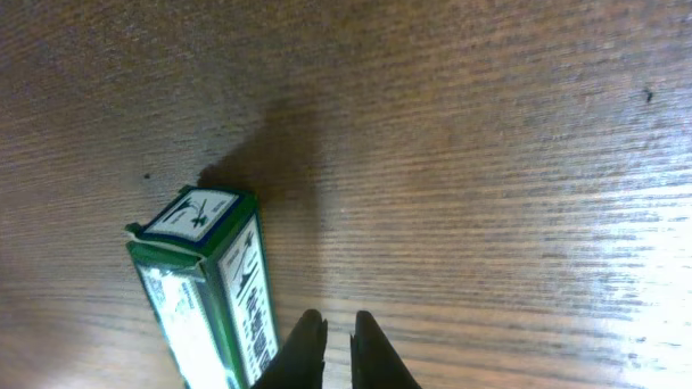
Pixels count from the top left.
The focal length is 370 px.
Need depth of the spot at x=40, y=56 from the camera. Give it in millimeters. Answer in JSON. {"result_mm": 117}
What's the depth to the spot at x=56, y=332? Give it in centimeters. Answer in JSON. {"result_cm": 22.8}
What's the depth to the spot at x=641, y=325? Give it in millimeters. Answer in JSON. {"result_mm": 98}
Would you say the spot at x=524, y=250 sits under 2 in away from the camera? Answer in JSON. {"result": false}
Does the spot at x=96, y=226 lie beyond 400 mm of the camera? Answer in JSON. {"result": false}
